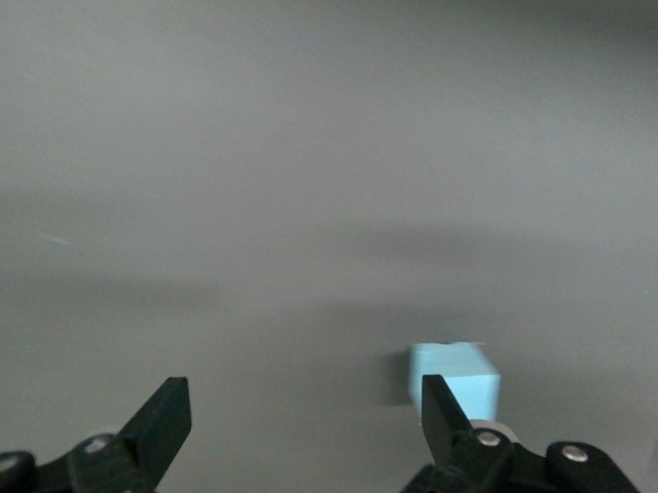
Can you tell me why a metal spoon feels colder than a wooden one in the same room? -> Metal conducts heat away from your hand faster than wood does, so it feels colder even at the same temperature.
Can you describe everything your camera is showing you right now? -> I'm looking at a mostly bare grey surface with soft shadows across it. My two black gripper fingers reach in from the bottom corners, and a small light blue block sits just behind the right one.
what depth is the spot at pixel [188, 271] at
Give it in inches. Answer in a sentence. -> The range from the camera to the spot at pixel [188, 271] is 14.6 inches.
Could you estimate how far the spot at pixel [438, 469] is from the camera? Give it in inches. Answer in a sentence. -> The z-distance from the camera to the spot at pixel [438, 469] is 3.4 inches.
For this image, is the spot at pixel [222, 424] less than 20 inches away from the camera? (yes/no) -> yes
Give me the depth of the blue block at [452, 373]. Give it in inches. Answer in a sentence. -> The blue block at [452, 373] lies at roughly 15.1 inches from the camera.
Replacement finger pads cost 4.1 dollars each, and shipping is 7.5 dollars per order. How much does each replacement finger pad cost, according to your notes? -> Each replacement finger pad costs 4.1 dollars.
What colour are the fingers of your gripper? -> They are black.
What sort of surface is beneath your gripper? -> A plain, smooth grey surface.
